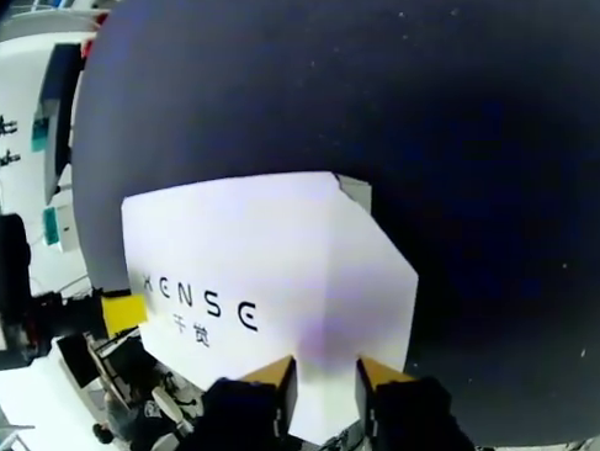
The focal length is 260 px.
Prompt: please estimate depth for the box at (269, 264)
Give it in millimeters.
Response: I'd say 111 mm.

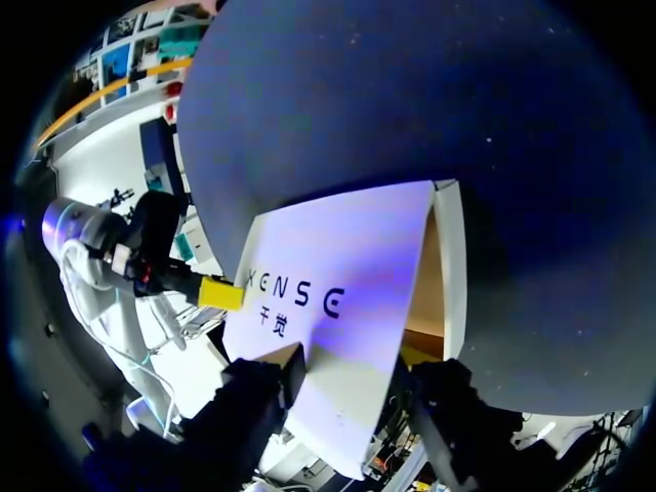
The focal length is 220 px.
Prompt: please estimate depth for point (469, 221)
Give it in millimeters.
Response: I'd say 119 mm.

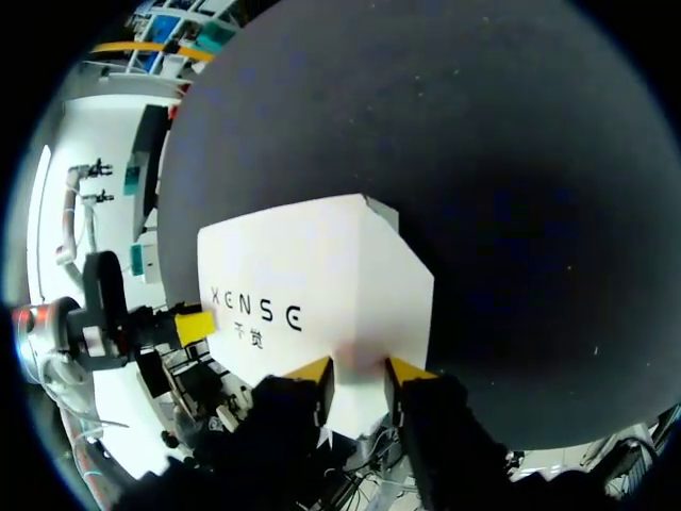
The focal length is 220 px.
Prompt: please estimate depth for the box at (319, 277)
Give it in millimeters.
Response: I'd say 113 mm.

